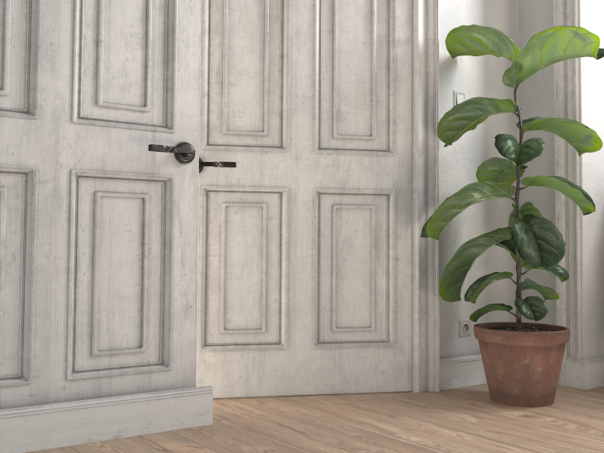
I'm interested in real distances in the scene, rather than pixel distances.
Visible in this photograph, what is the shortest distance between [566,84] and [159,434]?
2438 millimetres

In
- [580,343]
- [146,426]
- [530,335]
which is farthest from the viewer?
[580,343]

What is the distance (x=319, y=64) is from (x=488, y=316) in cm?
146

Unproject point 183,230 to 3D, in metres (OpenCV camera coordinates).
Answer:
(-0.43, 0.02, 2.76)

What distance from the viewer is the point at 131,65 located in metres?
2.67

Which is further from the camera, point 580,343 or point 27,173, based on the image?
point 580,343

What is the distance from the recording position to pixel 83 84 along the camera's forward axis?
2.57m

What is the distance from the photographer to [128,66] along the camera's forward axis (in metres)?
2.66

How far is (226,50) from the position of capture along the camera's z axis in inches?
128

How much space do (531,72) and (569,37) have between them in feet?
0.76

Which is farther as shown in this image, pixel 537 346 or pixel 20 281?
pixel 537 346

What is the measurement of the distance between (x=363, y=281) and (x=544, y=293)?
31.5 inches

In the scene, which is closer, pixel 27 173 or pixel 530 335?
pixel 27 173

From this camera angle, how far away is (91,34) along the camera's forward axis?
2587 millimetres

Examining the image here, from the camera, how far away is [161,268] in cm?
273

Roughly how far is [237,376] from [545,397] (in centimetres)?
127

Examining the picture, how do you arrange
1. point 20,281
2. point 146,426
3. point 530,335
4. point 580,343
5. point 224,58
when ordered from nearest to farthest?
point 20,281, point 146,426, point 530,335, point 224,58, point 580,343

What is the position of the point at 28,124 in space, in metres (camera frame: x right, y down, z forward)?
(-0.88, -0.33, 2.44)

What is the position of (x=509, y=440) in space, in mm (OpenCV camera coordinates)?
(698, 721, 2569)

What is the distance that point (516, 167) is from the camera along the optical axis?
3319 millimetres

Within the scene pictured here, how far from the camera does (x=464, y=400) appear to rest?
3218 mm

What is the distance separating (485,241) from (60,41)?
191 cm

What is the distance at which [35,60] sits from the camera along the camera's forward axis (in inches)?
96.7
